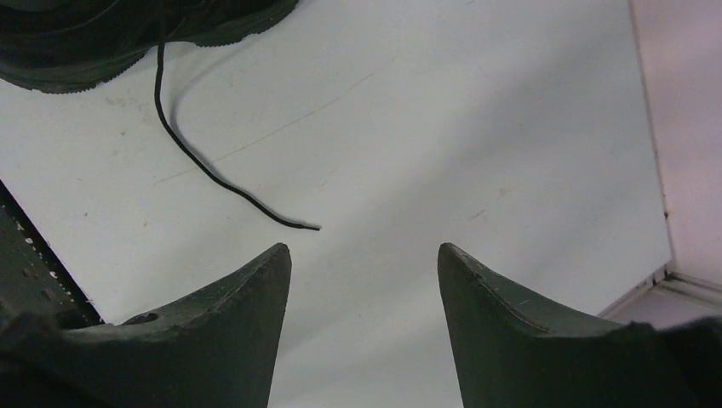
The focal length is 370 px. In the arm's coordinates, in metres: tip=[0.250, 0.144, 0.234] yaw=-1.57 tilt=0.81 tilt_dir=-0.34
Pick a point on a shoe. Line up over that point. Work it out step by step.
Shoe: at (71, 46)
Where the gripper would land: (288, 193)
Gap right in the picture ~ -0.142 m
Gap up in the picture ~ 0.107 m
Picture right, in the arm's axes = (cos(yaw), sin(yaw)) = (cos(-1.57), sin(-1.57)) = (0.001, -1.000)
Picture up, in the arm's axes = (-sin(yaw), cos(yaw)) = (1.000, 0.001)
Move = gap right * picture right + gap up * picture up = -0.142 * (0.001, -1.000) + 0.107 * (1.000, 0.001) = (0.107, 0.142) m
Goal = tip + move = (0.250, 0.144) + (0.107, 0.142) = (0.357, 0.286) m
Length of the move = sqrt(0.107**2 + 0.142**2) = 0.178 m
Lined up before moving (within 0.02 m)? 0.178 >= 0.02, so no
